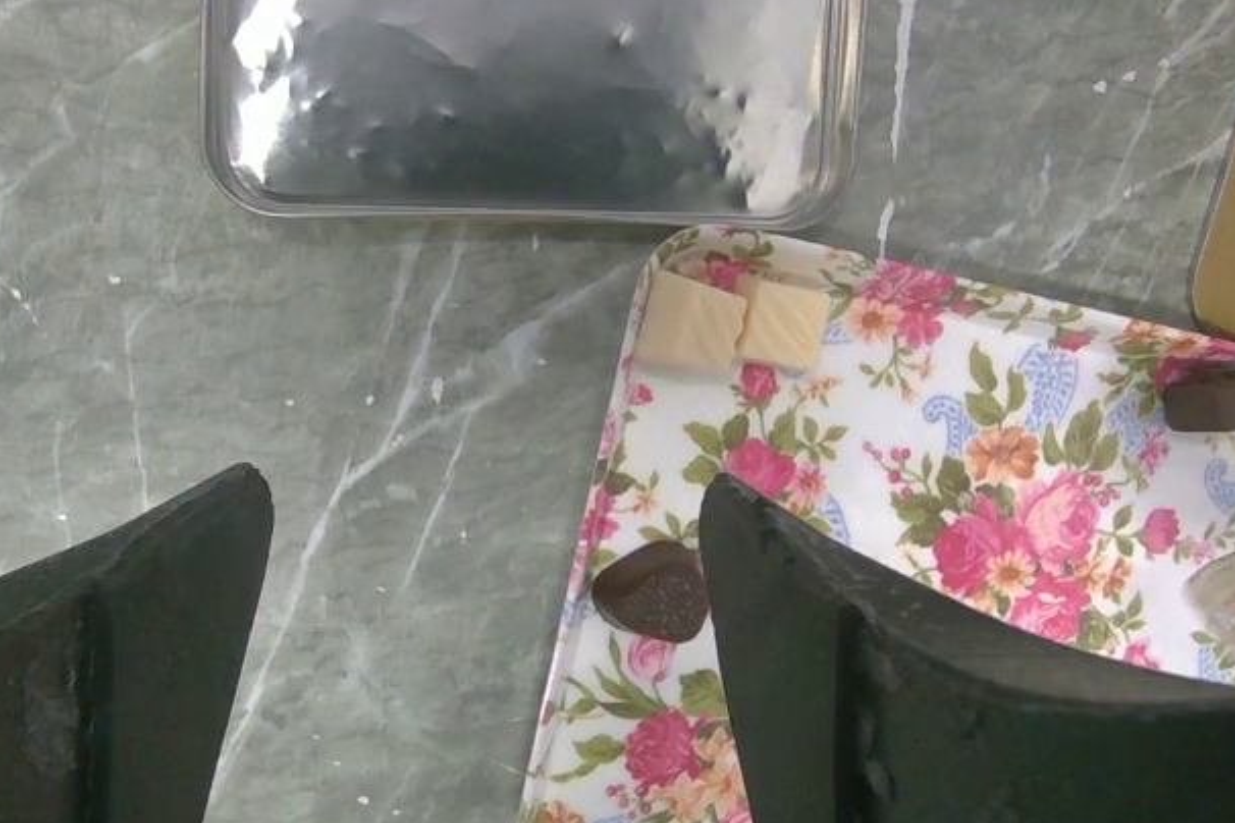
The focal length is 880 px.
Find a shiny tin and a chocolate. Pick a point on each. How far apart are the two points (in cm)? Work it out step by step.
Shiny tin: pixel (498, 49), depth ≈ 25.1 cm
Chocolate: pixel (649, 589), depth ≈ 26.3 cm
Gap across the image ≈ 16.3 cm
Depth gap = 26.3 − 25.1 = 1.2 cm
Distance = √(gap across the image² + depth gap²) = √(16.3² + 1.2²) = 16.3 cm
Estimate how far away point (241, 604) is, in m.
0.133
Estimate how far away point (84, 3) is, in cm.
23.8
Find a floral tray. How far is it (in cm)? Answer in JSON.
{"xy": [967, 447], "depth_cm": 28.3}
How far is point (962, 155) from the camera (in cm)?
27.7
